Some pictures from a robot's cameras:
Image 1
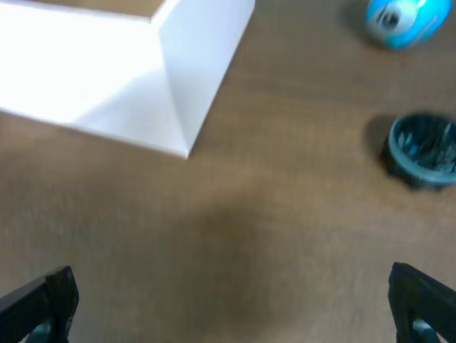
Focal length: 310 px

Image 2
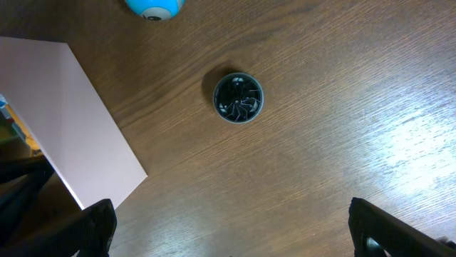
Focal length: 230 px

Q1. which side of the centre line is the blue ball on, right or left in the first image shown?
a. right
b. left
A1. a

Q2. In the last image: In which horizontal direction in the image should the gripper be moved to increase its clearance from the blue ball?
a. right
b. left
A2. a

